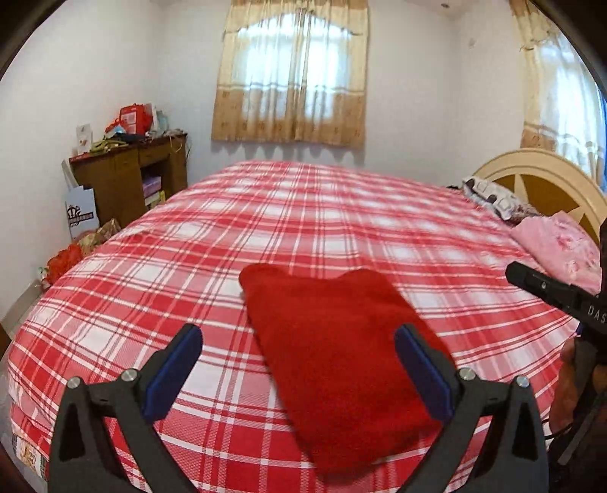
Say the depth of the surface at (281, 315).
It's roughly 25.3 cm from the lens.

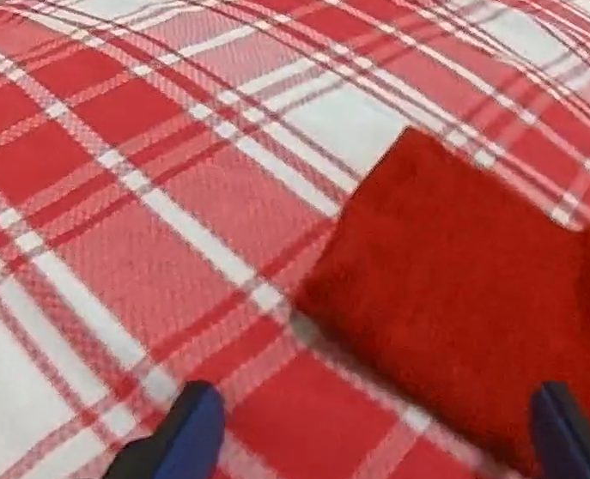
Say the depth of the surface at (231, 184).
It's roughly 17.0 cm from the lens.

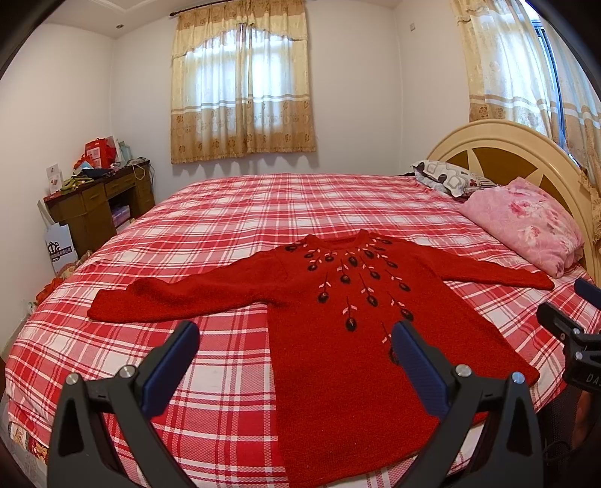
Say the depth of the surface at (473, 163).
It's roughly 107.6 cm from the lens.

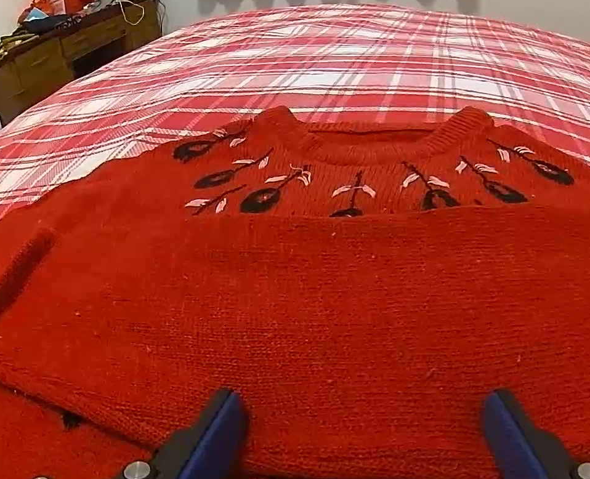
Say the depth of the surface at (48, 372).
It's roughly 12.9 cm from the lens.

